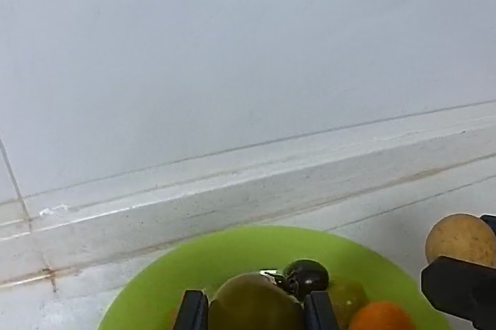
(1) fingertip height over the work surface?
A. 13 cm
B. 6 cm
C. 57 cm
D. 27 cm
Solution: A
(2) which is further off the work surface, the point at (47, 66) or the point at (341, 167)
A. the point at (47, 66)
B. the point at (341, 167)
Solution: A
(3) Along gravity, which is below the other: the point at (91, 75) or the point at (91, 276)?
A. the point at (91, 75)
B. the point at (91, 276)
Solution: B
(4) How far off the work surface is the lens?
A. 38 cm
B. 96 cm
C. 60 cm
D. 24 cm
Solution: D
